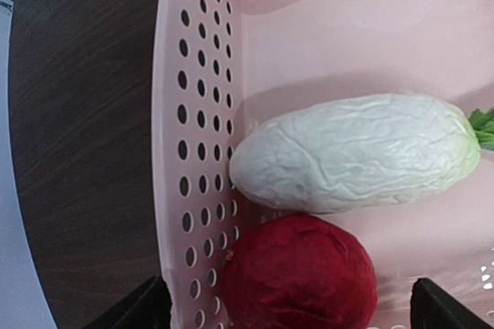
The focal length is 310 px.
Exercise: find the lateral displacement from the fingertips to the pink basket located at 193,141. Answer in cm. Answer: left 4.2
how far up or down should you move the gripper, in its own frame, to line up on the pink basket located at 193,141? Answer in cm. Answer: up 3.3
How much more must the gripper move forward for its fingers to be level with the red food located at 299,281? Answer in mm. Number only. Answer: 12
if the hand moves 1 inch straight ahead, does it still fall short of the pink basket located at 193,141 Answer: Yes.
